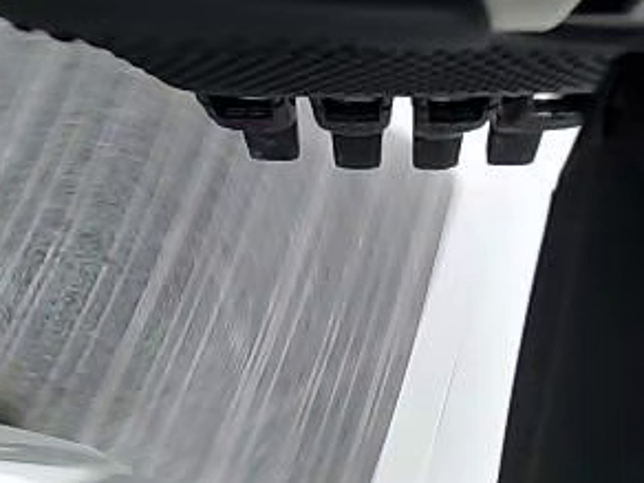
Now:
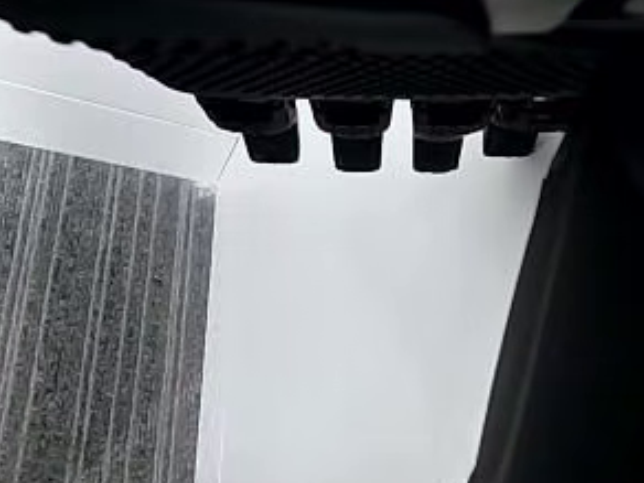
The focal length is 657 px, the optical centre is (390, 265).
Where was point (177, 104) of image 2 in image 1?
hidden
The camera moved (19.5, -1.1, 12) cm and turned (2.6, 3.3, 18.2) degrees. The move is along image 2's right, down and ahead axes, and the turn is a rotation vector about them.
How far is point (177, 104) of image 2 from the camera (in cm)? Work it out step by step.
In image 1: hidden, so can't triangulate
Depth by eye ≈ 58.6 cm
